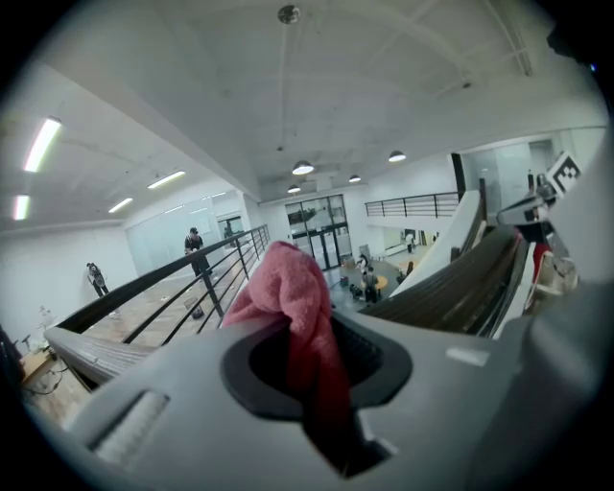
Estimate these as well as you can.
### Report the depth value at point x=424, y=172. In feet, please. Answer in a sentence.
The camera is 13.1 ft from point x=424, y=172.

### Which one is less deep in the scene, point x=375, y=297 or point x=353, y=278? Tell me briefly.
Point x=375, y=297.

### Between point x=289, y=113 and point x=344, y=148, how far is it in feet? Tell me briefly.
Estimated: 9.9 ft.

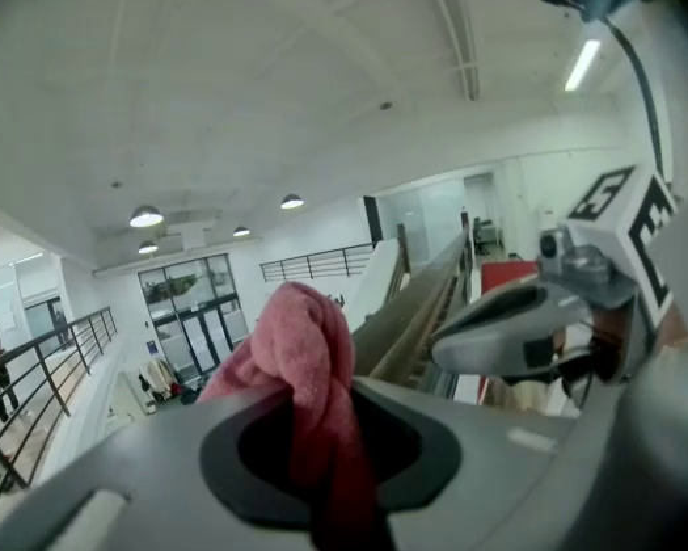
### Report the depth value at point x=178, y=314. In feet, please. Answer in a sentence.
The camera is 17.7 ft from point x=178, y=314.

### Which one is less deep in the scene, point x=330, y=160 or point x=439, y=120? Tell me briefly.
Point x=439, y=120.

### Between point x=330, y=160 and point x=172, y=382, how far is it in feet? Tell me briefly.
Estimated: 27.1 ft.

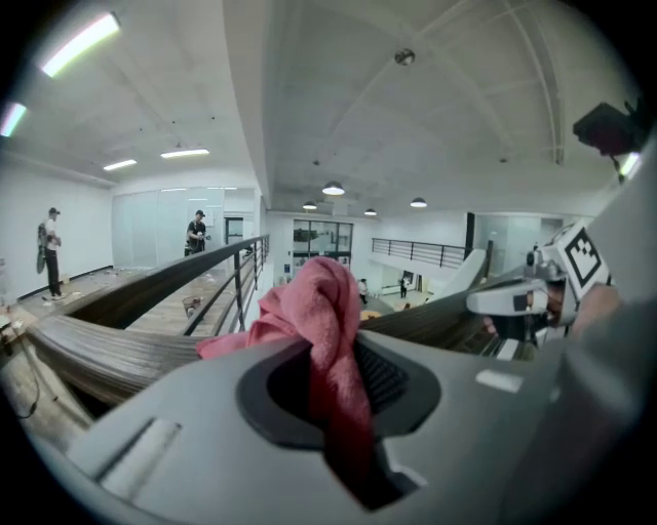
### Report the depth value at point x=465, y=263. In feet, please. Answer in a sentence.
The camera is 9.8 ft from point x=465, y=263.

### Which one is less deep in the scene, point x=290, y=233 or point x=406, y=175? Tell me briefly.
Point x=406, y=175.

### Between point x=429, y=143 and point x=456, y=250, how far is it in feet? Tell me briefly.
Estimated: 11.8 ft.

